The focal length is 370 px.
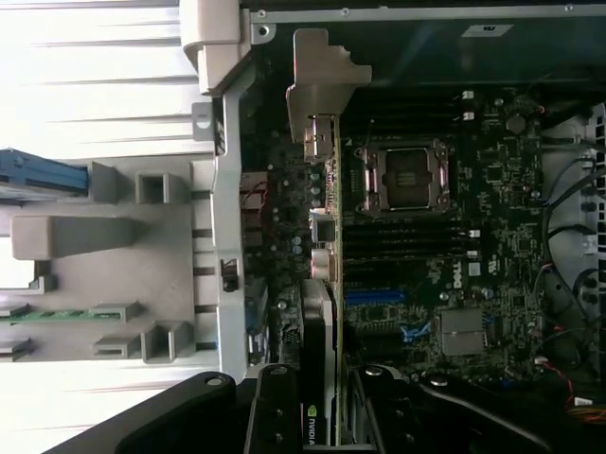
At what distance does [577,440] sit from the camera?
75mm

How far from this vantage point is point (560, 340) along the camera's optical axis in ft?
1.246

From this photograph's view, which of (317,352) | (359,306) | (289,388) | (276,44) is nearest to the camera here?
(289,388)

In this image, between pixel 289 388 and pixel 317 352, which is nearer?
pixel 289 388

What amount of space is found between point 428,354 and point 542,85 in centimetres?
29.5

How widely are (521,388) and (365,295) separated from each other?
0.621 ft

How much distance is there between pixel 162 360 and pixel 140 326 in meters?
0.054

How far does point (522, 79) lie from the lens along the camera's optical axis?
36.5 cm

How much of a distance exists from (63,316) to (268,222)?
0.221 m

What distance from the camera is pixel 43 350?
0.383 meters

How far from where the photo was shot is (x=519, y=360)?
38.5 centimetres

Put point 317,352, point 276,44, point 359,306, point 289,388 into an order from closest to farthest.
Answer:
point 289,388 → point 317,352 → point 276,44 → point 359,306

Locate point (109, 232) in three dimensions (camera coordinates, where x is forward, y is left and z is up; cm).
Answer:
(34.0, 17.7, -0.1)

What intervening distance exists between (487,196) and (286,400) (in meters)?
0.356

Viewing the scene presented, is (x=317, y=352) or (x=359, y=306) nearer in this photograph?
(x=317, y=352)

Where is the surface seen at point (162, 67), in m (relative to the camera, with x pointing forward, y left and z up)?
(0.384, 0.145, 0.170)

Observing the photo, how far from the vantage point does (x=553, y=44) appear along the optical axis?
285 millimetres

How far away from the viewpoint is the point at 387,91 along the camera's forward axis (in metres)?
0.370

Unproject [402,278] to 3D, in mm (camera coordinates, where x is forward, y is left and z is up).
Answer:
(378, -102, -48)

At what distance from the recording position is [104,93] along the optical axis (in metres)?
0.384

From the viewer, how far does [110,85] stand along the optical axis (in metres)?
0.384

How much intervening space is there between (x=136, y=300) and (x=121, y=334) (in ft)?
0.127
